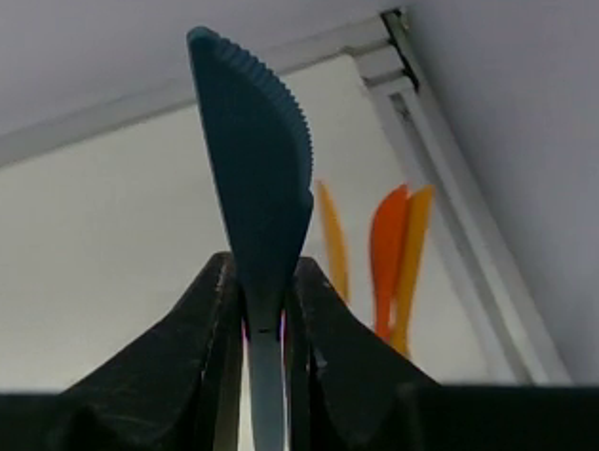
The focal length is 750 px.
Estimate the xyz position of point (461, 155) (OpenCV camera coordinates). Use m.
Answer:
(0.116, -0.052, 0.545)

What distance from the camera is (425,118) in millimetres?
546

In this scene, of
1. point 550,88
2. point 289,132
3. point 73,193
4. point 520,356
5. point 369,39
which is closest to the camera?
point 289,132

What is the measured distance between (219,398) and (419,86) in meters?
0.483

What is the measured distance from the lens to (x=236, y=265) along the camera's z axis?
13.3 centimetres

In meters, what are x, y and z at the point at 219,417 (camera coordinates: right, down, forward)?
(-0.011, 0.026, 0.103)

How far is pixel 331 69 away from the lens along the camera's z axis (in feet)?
1.772

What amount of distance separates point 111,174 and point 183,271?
91mm

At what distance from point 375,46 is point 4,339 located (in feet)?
1.102

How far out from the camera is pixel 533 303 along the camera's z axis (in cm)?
51.3

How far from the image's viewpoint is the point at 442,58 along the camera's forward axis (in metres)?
0.532

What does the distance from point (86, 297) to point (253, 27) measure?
22.2 cm

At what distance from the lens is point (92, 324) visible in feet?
1.580

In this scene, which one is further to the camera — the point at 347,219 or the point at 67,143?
the point at 67,143

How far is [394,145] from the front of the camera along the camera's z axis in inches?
20.68

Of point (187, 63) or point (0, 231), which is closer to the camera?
point (0, 231)

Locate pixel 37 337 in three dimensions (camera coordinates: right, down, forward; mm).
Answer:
(-169, 72, 480)

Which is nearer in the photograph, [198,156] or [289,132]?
[289,132]

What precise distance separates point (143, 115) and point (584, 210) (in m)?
0.306

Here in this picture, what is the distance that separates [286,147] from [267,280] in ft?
0.083

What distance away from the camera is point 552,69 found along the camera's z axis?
1.250ft

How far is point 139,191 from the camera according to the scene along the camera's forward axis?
513 millimetres

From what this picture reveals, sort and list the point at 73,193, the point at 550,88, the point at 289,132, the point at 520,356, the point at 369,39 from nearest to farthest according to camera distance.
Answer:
1. the point at 289,132
2. the point at 550,88
3. the point at 520,356
4. the point at 73,193
5. the point at 369,39
